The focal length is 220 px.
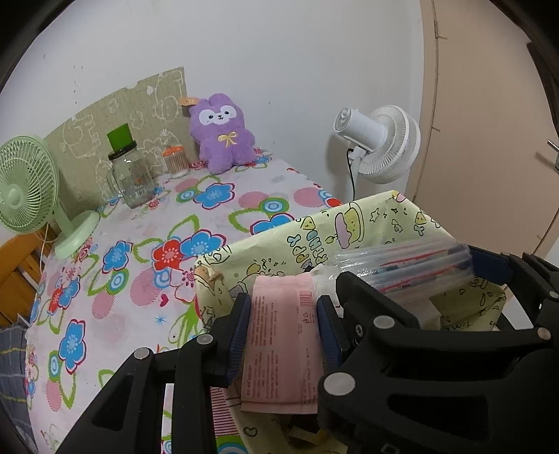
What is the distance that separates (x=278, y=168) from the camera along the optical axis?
0.447 metres

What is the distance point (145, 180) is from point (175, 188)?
0.245 feet

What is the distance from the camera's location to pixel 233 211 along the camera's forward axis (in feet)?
1.140

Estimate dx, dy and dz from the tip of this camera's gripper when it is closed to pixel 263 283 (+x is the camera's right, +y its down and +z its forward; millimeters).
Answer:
(-11, -11, -1)

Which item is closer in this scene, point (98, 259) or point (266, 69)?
point (98, 259)

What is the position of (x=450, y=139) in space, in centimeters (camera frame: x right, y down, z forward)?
(79.3, -49.5, 69.1)

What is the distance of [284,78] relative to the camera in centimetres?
50.0

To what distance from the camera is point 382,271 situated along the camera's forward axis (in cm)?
11.6

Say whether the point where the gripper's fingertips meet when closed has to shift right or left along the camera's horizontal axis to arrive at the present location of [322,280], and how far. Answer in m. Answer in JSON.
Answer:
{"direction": "right", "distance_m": 0.025}

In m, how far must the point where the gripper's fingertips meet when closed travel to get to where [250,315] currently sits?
0.024

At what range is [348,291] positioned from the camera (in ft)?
0.313

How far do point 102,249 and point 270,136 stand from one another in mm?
556

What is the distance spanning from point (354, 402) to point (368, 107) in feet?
3.062

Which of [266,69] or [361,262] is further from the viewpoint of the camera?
[266,69]

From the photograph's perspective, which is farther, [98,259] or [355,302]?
[98,259]

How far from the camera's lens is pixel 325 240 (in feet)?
0.583

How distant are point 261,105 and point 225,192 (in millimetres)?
340

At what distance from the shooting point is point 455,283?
108 millimetres

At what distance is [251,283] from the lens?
0.173 meters

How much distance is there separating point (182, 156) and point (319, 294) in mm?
485

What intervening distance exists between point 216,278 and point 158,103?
52.7 cm

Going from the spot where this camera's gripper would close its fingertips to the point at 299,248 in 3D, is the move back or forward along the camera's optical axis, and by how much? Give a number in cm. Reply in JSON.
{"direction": "forward", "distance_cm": 4.0}

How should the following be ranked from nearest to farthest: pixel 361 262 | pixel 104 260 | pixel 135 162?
pixel 361 262 < pixel 104 260 < pixel 135 162

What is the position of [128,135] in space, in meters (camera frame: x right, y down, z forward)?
(-0.316, -0.224, 0.317)

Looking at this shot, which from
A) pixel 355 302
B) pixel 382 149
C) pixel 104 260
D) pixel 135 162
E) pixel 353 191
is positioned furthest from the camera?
pixel 353 191

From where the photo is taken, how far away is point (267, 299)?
12.2cm

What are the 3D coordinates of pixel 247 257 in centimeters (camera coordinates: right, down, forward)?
(-2.5, 1.0, 15.5)
